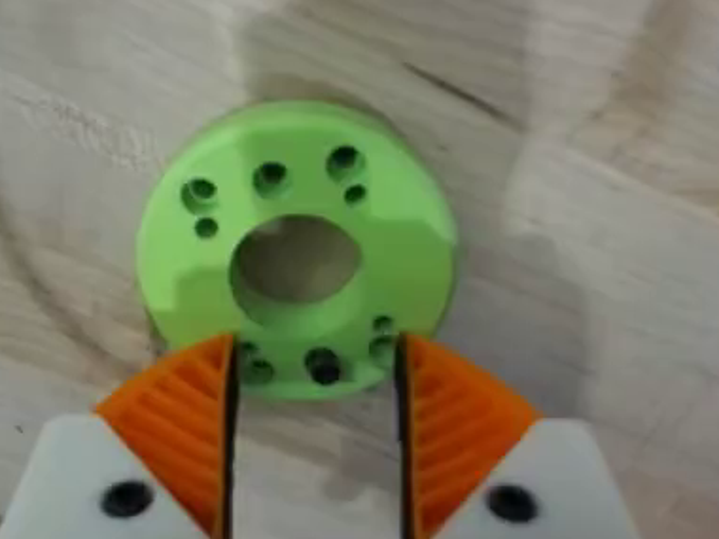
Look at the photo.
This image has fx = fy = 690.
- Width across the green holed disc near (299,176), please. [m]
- I'd say 0.086m.
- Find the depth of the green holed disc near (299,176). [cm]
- I'd estimate 17.5cm.
